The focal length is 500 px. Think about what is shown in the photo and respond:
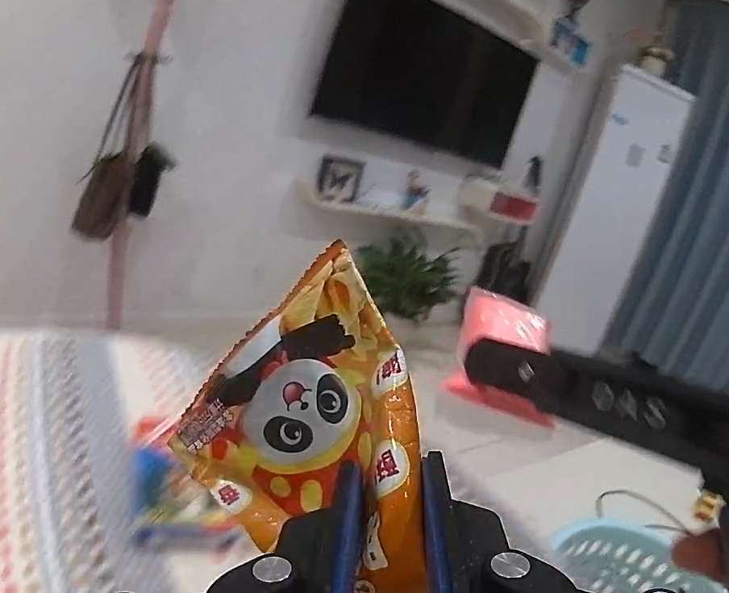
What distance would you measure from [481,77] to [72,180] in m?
1.681

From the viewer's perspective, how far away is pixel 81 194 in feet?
4.769

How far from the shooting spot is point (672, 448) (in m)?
0.089

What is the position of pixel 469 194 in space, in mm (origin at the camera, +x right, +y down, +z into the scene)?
(500, -496, 2331)

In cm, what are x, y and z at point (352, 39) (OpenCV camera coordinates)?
(-5.4, -94.7, 166.0)

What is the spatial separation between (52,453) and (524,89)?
2.401m

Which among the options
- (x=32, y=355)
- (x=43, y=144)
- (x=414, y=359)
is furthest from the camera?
(x=414, y=359)

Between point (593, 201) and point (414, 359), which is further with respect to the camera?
point (593, 201)

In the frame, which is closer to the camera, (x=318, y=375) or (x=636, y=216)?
(x=318, y=375)

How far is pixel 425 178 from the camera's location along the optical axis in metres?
2.210

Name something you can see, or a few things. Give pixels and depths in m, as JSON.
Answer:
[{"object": "orange panda snack bag", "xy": [314, 414], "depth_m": 0.126}, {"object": "striped bedspread", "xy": [15, 462], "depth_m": 0.241}, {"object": "colourful wrapper", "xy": [177, 511], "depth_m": 0.246}]

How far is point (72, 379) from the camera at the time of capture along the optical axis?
1.063 ft

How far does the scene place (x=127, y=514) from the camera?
0.802 ft

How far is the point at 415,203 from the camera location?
7.189ft

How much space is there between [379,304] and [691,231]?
1.891 meters

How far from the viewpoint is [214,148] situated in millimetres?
1661

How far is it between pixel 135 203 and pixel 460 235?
1.594 meters

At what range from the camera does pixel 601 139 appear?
2309 millimetres
